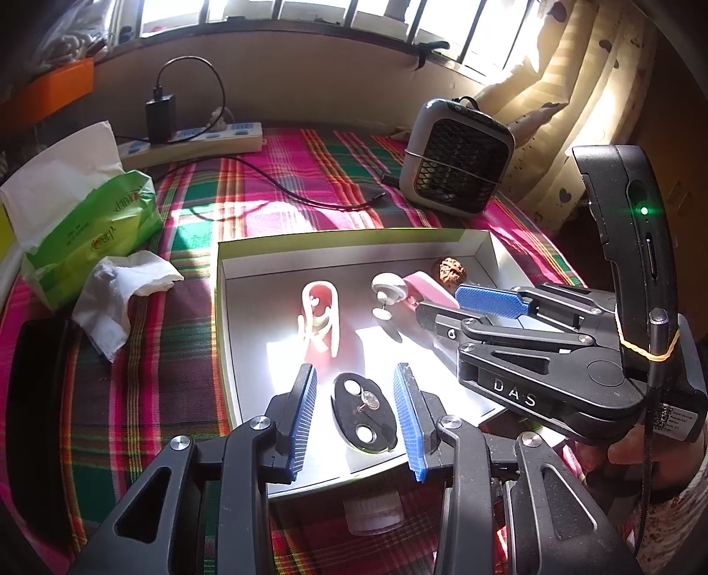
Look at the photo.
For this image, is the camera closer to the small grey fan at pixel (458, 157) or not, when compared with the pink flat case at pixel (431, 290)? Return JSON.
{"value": false}

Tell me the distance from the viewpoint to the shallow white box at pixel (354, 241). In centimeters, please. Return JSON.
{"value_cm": 19.3}

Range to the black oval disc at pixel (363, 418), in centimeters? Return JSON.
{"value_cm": 12.1}

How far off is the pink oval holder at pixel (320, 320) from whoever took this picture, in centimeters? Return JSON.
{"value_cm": 16.0}

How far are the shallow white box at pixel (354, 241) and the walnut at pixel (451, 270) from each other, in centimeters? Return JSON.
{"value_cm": 7.9}

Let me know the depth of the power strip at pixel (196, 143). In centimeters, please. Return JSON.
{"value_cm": 27.3}

